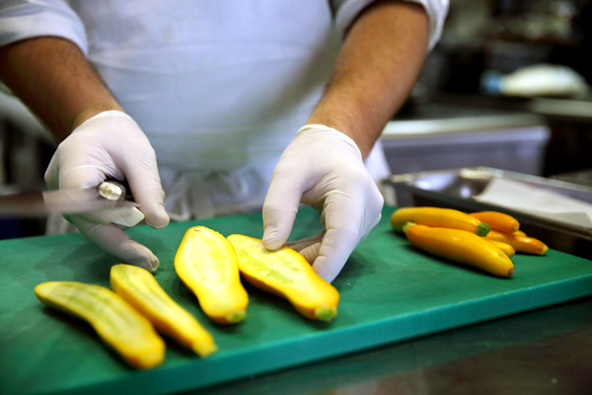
Query: Does the white latex glove at (x=114, y=162) appear closer to the camera than the yellow squash at (x=108, y=320) in this picture?
Result: No.
Query: How far does the camera sit from pixel (x=38, y=321)? Measure in cm.
Result: ~74.7 cm.
Query: Tell me the distance from the camera to the knife handle at (x=114, y=190). Measure in cm.
Result: ~86.6 cm.
